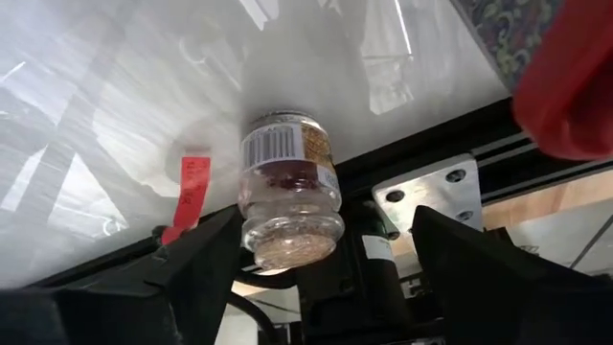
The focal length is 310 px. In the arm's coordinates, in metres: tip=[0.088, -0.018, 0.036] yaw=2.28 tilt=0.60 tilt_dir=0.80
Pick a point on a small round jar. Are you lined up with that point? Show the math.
Small round jar: at (290, 187)
Going straight down, the gripper lands at: (326, 164)
Offset right in the picture ~ -0.015 m
Offset up in the picture ~ 0.001 m
Picture right, in the arm's axes = (cos(yaw), sin(yaw)) = (cos(2.28), sin(2.28)) = (-0.651, 0.759)
Picture up, in the arm's axes = (-sin(yaw), cos(yaw)) = (-0.759, -0.651)
Move = offset right * picture right + offset up * picture up = -0.015 * (-0.651, 0.759) + 0.001 * (-0.759, -0.651) = (0.009, -0.012) m
New position = tip + move = (0.088, -0.018) + (0.009, -0.012) = (0.097, -0.030) m
Length of the move = sqrt(0.009**2 + (-0.012)**2) = 0.015 m
Lined up (within 0.02 m)? 0.015 < 0.02, so yes
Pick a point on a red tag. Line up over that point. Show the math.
Red tag: at (190, 192)
Going straight down, the gripper lands at: (326, 164)
Offset right in the picture ~ -0.067 m
Offset up in the picture ~ -0.038 m
Picture right, in the arm's axes = (cos(yaw), sin(yaw)) = (cos(2.28), sin(2.28)) = (-0.651, 0.759)
Picture up, in the arm's axes = (-sin(yaw), cos(yaw)) = (-0.759, -0.651)
Move = offset right * picture right + offset up * picture up = -0.067 * (-0.651, 0.759) + (-0.038) * (-0.759, -0.651) = (0.072, -0.026) m
New position = tip + move = (0.088, -0.018) + (0.072, -0.026) = (0.160, -0.044) m
Length of the move = sqrt(0.072**2 + (-0.026)**2) = 0.077 m
Lined up already (within 0.02 m)? 0.077 >= 0.02, so no
